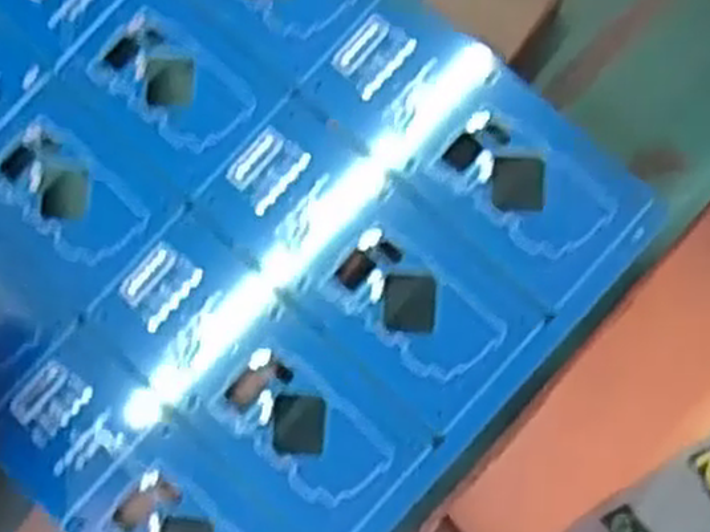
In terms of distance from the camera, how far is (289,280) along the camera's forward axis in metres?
0.266

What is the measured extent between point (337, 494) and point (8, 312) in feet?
0.328

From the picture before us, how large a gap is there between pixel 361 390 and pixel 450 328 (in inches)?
1.05

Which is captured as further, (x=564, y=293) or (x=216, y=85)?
(x=216, y=85)

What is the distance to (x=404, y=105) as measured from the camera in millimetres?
268

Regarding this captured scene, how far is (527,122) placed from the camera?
0.856 feet

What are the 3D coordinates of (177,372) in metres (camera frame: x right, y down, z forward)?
(-0.044, 0.027, 0.269)

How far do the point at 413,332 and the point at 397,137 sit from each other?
0.165 ft

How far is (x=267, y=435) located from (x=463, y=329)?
0.055m

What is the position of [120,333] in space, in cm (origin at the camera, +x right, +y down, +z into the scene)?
(-5.9, 1.7, 27.5)

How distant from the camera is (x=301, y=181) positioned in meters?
0.270

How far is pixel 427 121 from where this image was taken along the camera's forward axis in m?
0.266

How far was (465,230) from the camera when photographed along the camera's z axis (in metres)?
0.259

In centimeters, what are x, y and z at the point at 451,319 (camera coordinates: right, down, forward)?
(2.4, 1.3, 25.6)

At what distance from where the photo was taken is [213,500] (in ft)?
0.862

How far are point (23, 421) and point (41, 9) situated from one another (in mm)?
112

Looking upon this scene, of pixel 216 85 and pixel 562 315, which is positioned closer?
pixel 562 315

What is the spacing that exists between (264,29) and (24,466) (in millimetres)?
128

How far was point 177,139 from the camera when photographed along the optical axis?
27.9 cm

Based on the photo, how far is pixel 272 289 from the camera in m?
0.267
